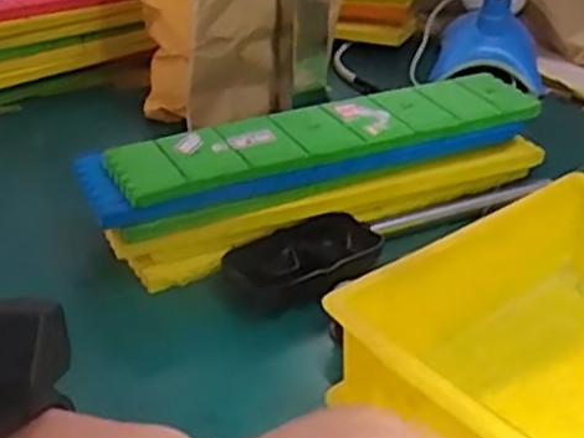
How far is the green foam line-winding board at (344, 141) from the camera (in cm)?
61.6
